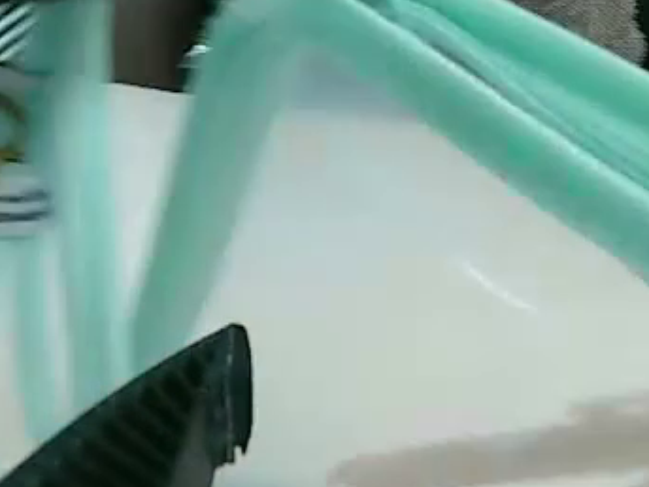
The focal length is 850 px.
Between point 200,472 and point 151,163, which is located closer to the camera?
point 200,472

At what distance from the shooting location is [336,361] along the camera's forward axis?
1.307ft

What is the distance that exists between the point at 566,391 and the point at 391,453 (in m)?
0.09

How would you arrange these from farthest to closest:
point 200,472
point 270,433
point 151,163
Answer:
point 151,163 → point 270,433 → point 200,472

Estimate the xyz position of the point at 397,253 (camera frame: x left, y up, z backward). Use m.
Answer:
(-0.039, -0.006, -0.460)

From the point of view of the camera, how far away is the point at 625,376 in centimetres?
38.6

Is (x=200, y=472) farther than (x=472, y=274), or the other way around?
(x=472, y=274)

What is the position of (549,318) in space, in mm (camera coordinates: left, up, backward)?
(-110, -36, -417)

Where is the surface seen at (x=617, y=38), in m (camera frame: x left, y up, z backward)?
(-0.227, 0.159, -0.659)

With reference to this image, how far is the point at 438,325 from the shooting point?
415 mm

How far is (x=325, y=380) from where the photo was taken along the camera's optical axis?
15.34 inches

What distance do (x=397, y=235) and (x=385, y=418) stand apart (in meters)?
0.13

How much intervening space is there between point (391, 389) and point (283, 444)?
5.5 cm

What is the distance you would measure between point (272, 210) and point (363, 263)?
72 mm

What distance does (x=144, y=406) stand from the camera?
0.367 ft

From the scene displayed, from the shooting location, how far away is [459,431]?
364mm

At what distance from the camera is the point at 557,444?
14.05 inches

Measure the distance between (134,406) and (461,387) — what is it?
288mm

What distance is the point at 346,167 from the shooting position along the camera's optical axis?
0.53 m

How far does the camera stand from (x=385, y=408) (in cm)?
37.5

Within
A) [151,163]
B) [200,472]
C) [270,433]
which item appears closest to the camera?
[200,472]

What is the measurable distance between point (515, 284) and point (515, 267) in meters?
0.01
